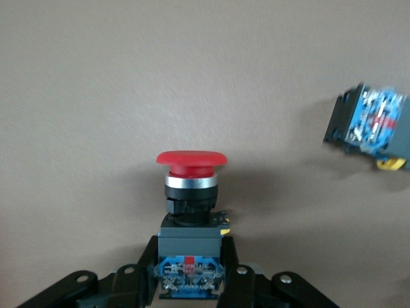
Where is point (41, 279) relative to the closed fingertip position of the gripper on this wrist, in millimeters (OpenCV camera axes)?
(-100, 19, 0)

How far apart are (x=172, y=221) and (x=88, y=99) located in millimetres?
97

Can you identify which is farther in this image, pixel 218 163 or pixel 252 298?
pixel 218 163

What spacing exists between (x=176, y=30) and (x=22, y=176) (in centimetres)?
14.0

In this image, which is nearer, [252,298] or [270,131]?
[252,298]

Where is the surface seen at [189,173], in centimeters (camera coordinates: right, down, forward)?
(-0.9, 0.9, 13.5)

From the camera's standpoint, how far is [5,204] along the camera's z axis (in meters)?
0.164

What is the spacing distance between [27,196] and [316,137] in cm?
19.4

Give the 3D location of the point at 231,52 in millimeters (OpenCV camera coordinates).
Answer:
(16, -67, 160)

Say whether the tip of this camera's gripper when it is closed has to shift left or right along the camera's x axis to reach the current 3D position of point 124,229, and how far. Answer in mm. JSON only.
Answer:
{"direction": "left", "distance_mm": 44}

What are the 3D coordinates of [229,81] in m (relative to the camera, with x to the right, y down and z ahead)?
(0.014, -0.049, 0.160)

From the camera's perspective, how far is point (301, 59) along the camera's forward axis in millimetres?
159

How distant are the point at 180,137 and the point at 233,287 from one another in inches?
3.69

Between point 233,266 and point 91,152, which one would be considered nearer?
point 233,266

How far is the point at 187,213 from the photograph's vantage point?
0.135 m

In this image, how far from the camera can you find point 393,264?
161 mm

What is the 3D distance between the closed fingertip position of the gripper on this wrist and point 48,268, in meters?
0.096

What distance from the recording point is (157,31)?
6.31 inches

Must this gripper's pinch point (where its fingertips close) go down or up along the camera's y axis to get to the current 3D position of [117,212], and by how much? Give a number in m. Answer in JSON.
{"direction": "up", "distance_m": 0.025}

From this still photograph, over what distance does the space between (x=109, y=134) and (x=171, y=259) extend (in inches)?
3.46

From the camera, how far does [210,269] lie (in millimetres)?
133

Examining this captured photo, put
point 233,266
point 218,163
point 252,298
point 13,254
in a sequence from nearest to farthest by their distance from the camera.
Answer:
point 252,298 < point 233,266 < point 218,163 < point 13,254

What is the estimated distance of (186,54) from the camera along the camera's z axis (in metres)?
0.160

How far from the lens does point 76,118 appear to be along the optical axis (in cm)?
16.2

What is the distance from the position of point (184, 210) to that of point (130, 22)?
125 millimetres

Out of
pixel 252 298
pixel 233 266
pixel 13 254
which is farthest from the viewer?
pixel 13 254

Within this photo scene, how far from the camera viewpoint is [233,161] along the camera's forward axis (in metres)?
0.161
